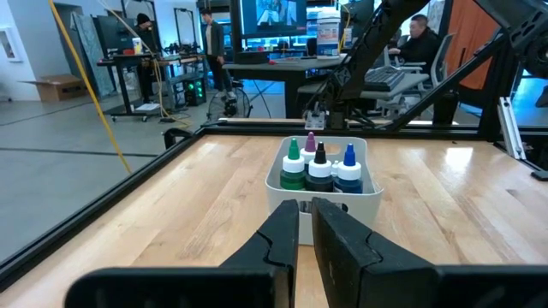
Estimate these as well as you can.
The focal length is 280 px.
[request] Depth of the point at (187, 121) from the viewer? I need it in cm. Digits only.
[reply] 411.8
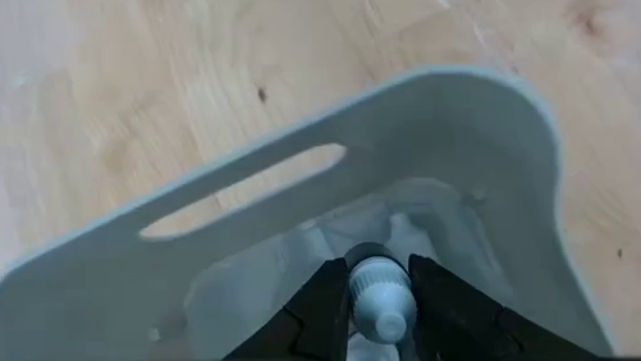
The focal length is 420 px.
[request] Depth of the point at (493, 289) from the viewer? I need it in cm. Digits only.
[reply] 14.3
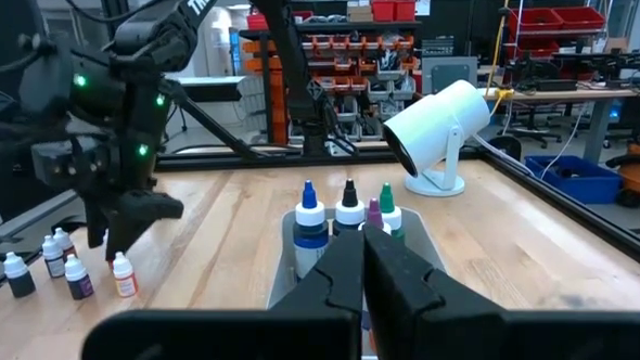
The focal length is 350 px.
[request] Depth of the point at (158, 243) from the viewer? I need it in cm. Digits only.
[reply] 48.0
